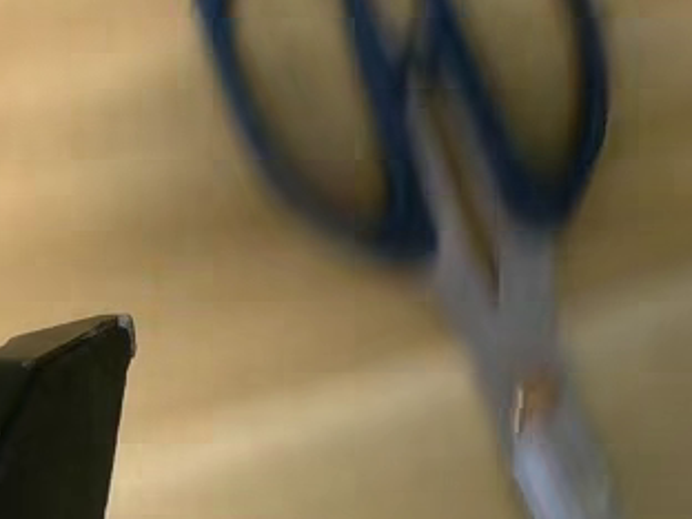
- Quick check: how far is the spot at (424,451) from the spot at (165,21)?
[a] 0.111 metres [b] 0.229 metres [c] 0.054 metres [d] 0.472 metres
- a
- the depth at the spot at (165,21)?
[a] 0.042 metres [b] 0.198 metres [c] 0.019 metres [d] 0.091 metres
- b
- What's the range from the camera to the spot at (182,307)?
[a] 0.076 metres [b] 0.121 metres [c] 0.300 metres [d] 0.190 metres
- d
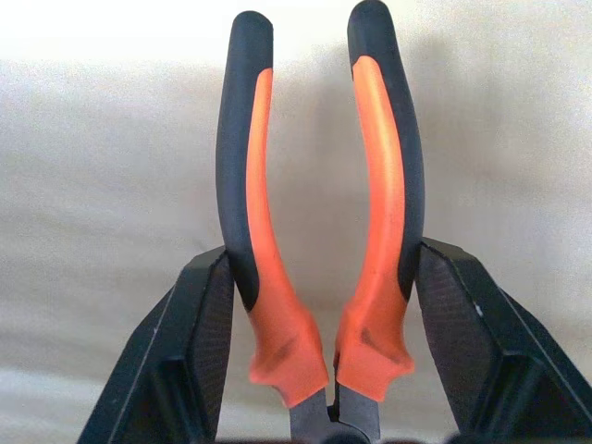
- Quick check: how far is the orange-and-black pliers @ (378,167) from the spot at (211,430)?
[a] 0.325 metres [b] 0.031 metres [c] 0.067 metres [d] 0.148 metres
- c
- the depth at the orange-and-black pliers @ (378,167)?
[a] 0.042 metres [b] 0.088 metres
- b
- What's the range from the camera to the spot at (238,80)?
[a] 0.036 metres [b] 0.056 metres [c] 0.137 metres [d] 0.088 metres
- d
